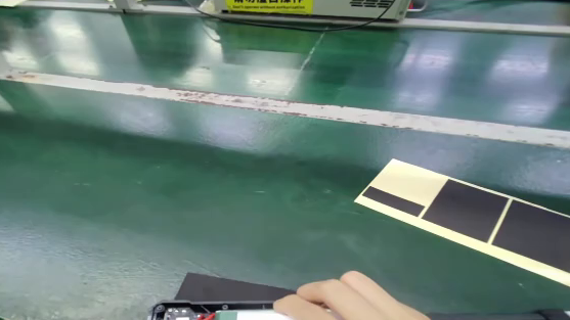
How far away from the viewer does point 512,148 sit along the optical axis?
42.7 centimetres

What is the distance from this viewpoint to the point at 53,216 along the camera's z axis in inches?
12.26

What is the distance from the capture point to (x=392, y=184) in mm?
363

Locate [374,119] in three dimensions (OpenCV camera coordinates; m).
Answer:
(0.120, -0.071, 0.473)

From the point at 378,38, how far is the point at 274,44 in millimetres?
246

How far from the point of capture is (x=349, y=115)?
47.7 cm

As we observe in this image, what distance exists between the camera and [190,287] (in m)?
0.248

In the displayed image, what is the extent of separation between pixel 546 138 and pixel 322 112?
0.920ft

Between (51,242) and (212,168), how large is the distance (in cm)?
19.7

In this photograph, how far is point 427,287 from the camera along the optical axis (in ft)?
0.873

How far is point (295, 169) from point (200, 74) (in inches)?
203.79

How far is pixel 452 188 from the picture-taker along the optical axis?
36.6 cm

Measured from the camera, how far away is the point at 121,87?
529 mm

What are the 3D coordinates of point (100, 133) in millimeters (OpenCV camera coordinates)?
(-264, -51, 438)

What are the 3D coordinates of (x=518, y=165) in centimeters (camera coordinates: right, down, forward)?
(26.5, 1.2, 40.1)

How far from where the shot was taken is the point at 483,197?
1.166 feet

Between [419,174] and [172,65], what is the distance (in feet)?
4.022
